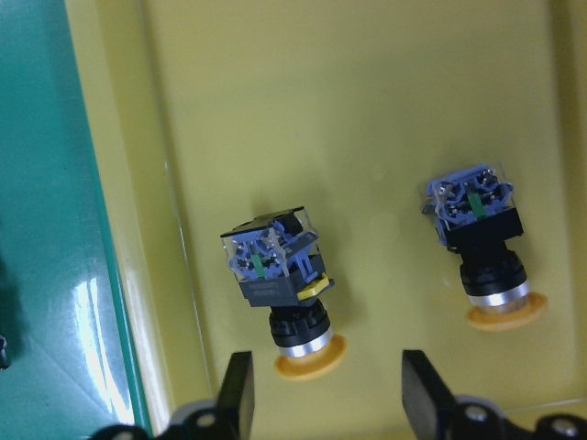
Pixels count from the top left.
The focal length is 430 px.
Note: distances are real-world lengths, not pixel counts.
The distance of pixel (358, 271) from pixel (335, 148) is about 66 millimetres.
Seen from the camera, pixel (358, 271) lies at a depth of 228 millimetres.
The straight-line distance between pixel (95, 322) and pixel (177, 93) is 131 millimetres.
The camera is separated from pixel (233, 106) by 220 millimetres.
The camera is separated from pixel (177, 93) by 219 millimetres.
distance from pixel (16, 97) to pixel (61, 268) is roughly 92 millimetres
